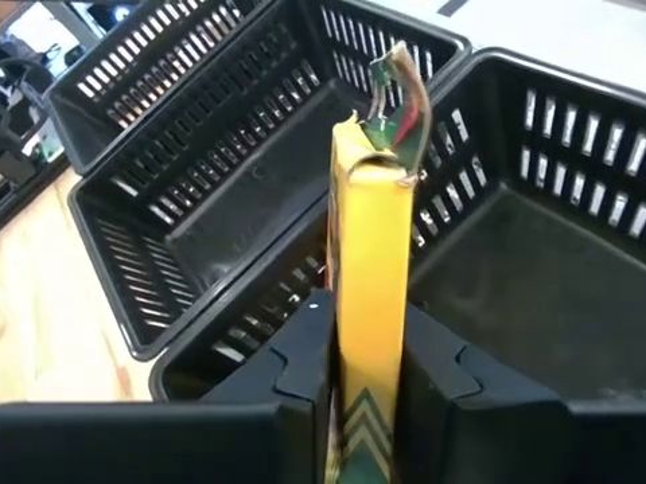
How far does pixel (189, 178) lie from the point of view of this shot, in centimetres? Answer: About 23.2cm
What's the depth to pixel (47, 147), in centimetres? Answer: About 60.4cm
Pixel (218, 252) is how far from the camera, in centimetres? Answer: About 22.3cm
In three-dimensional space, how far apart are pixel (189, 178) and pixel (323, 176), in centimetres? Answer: About 7.2cm
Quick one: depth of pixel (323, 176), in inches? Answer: About 8.6in
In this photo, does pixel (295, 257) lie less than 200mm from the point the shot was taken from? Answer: Yes
